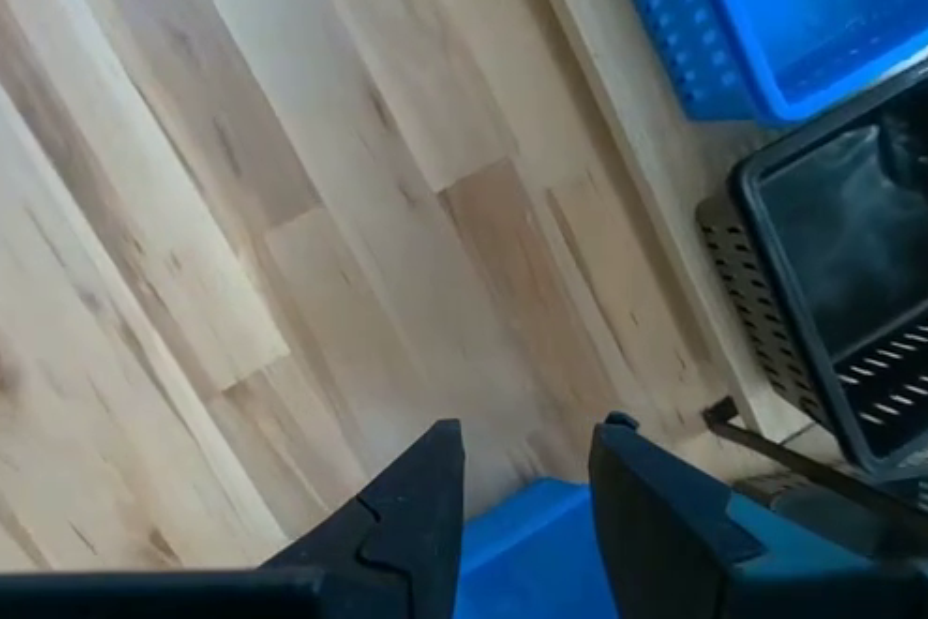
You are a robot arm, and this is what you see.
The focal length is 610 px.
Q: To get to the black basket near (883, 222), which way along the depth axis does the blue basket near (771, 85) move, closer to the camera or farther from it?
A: Farther
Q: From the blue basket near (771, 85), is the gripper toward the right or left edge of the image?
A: Left
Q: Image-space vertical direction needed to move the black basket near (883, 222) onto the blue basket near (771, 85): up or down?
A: Up
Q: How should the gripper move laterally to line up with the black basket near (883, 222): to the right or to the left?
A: Right
